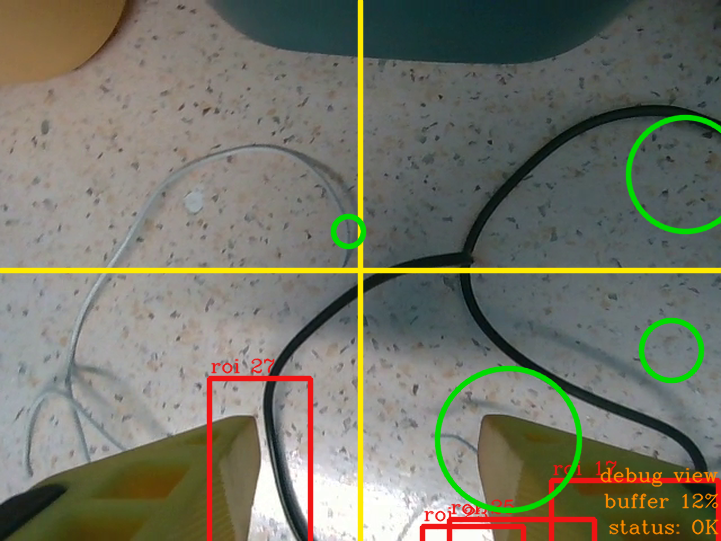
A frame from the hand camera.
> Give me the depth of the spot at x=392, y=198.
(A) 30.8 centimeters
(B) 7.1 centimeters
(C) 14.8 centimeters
C
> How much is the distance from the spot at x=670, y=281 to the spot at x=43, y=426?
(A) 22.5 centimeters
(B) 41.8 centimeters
A
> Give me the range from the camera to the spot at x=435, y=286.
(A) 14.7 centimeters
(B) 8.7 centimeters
A
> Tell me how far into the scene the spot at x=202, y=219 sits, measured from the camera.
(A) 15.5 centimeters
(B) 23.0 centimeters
A
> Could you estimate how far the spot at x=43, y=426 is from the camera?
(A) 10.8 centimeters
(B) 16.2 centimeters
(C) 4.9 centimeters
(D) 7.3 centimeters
B
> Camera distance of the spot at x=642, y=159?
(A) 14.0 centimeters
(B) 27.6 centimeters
A
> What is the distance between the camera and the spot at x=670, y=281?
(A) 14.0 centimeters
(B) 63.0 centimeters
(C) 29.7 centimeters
A
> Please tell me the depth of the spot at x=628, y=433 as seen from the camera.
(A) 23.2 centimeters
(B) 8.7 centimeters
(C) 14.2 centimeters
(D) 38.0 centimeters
C
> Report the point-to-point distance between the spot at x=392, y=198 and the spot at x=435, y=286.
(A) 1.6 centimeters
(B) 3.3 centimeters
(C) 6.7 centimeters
B
